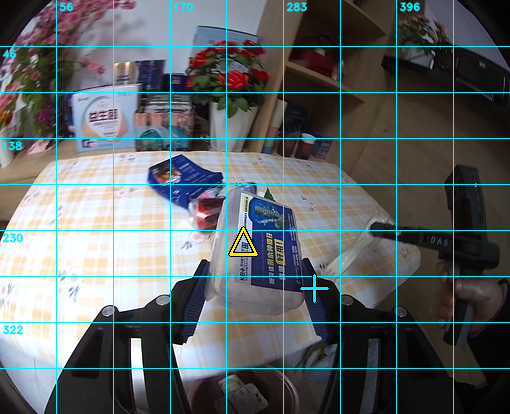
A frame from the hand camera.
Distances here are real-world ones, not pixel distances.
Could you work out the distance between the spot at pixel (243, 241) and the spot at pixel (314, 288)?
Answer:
4.4 centimetres
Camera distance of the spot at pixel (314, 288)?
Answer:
8.6 centimetres
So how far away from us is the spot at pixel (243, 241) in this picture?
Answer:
10.4 centimetres
